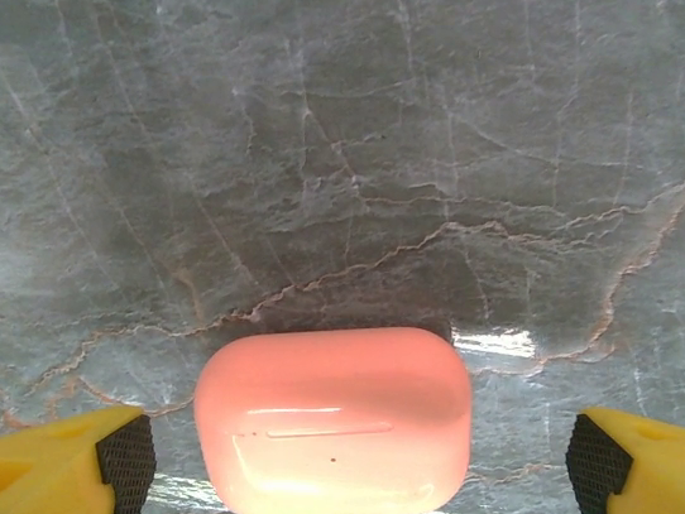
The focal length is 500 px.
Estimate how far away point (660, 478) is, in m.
0.066
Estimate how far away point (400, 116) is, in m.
0.101
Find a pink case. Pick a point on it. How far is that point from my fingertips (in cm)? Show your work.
Where the fingertips would meet: at (360, 429), depth: about 9.3 cm
Pink case: at (333, 422), depth: about 10.1 cm
Forward = object depth - fingertip depth = 10.1 - 9.3 = 0.8 cm
Right of the fingertips: about -0.6 cm
Down from the fingertips: about 0.2 cm
Distance = sqrt(forward^2 + right^2 + down^2) = sqrt(0.8^2 + (-0.6)^2 + 0.2^2) = 1.0 cm
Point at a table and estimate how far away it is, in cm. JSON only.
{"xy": [480, 172], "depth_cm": 10.5}
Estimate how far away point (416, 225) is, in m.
0.108
